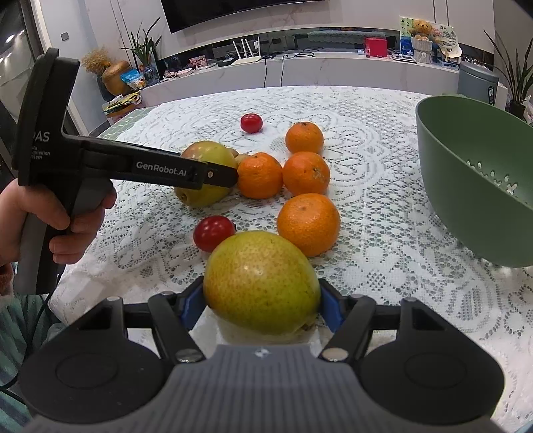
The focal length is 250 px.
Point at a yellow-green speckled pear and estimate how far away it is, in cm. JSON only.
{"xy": [262, 283], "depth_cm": 10.6}
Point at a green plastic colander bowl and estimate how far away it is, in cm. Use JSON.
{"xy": [473, 187], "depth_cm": 10.8}
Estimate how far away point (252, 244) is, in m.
0.118
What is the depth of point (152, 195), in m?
0.296
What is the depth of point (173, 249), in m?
0.221
